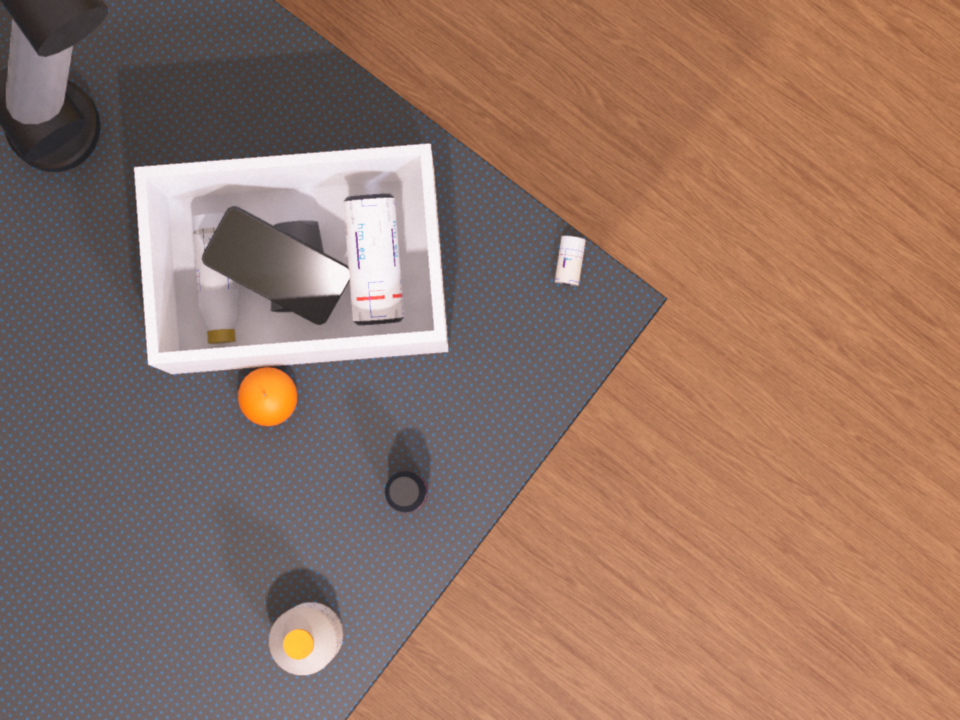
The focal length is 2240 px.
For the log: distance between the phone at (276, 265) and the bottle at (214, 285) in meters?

They're about 0.09 m apart.

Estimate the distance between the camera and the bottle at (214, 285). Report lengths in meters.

Maybe 2.38 m.

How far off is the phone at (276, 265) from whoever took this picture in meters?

It's roughly 2.33 m from the lens.

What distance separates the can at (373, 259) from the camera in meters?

Maybe 2.30 m.

